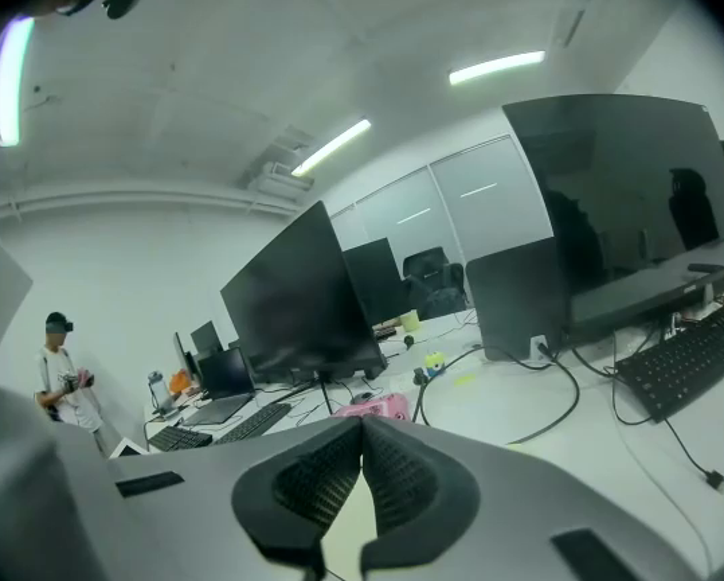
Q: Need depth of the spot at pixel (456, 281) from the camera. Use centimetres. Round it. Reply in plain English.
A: Relative to the camera, the spot at pixel (456, 281) sits at a depth of 151 cm.
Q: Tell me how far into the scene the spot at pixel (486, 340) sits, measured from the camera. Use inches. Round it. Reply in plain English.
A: The estimated depth of the spot at pixel (486, 340) from the camera is 17 in.
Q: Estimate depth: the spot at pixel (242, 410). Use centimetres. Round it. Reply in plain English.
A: From where the picture was taken, the spot at pixel (242, 410) is about 64 cm away.
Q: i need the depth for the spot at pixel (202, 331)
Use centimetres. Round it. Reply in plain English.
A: The spot at pixel (202, 331) is at a depth of 157 cm.
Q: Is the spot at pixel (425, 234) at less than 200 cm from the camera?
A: No.
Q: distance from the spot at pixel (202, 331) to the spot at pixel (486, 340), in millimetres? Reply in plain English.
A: The spot at pixel (486, 340) lies at a distance from the spot at pixel (202, 331) of about 2129 mm.
